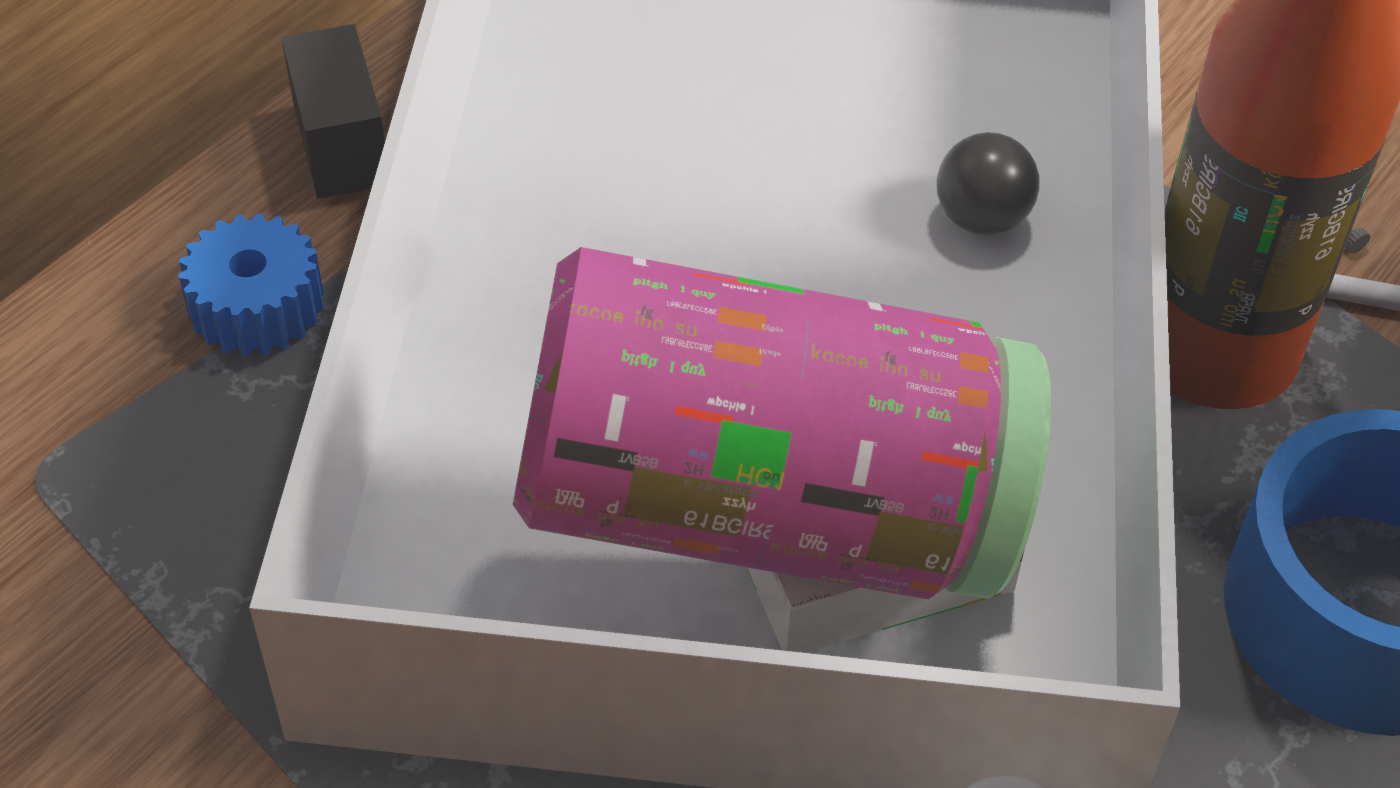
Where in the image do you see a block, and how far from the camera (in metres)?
(335,109), 0.782 metres

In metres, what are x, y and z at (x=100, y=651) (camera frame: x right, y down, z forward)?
(-0.191, 0.082, 0.678)

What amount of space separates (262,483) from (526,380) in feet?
0.32

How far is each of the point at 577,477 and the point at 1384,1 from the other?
27.3 cm

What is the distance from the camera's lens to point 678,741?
24.83 inches

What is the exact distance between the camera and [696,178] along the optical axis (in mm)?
807

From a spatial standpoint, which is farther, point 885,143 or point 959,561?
point 885,143

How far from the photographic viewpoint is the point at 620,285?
1.975 ft

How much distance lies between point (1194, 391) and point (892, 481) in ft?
0.63

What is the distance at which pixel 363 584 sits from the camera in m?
0.69

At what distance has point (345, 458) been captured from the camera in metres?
0.68

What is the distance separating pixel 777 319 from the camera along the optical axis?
604 millimetres

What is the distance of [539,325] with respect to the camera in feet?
2.50

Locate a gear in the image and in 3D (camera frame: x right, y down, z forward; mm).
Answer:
[251,284], at (-157, -38, 744)

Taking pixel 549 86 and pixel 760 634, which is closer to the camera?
pixel 760 634

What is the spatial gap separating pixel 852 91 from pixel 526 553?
0.25 metres

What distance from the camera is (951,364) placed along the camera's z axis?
23.81 inches

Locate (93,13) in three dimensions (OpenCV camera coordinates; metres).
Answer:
(-0.299, -0.187, 1.049)

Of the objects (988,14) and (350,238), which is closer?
(350,238)
